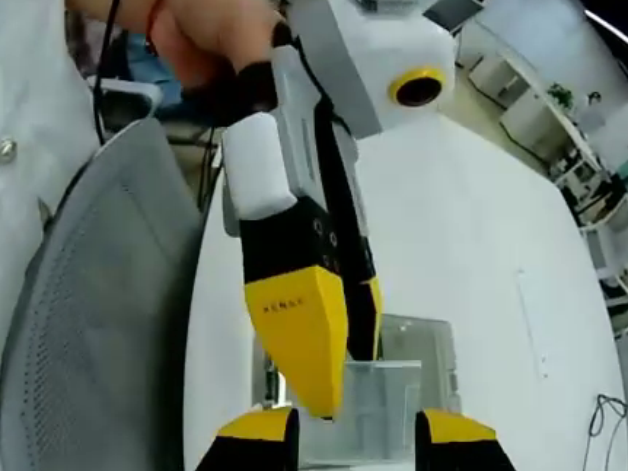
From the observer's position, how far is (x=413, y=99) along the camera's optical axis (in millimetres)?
131

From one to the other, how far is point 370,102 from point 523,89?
512.2 cm

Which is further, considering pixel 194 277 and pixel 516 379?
pixel 516 379

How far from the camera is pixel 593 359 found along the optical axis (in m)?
0.503

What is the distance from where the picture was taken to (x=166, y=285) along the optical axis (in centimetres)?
30.1

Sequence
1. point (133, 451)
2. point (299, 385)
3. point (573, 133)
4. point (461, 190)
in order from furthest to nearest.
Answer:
1. point (573, 133)
2. point (461, 190)
3. point (133, 451)
4. point (299, 385)

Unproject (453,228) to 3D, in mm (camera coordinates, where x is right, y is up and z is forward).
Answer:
(252, 18, 520)

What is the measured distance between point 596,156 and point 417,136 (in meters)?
4.114

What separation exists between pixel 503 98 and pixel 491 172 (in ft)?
14.500

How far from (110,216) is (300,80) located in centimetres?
19.4

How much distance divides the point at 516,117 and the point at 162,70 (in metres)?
3.949

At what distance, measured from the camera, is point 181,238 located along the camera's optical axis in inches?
12.92

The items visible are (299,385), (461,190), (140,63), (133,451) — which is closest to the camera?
(299,385)

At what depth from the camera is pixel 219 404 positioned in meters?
0.256

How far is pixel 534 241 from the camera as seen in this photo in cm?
63.3

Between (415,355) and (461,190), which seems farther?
(461,190)

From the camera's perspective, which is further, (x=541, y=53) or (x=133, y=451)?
(x=541, y=53)

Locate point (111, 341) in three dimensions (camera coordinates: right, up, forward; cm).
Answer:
(-17.5, -8.1, 20.8)

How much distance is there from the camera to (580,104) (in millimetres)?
2964

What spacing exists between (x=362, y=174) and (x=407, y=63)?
39.7 centimetres

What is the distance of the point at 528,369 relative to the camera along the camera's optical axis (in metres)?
0.406

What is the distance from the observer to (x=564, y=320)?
0.524m

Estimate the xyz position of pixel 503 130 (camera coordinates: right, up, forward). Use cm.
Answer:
(238.1, 145.4, 329.4)
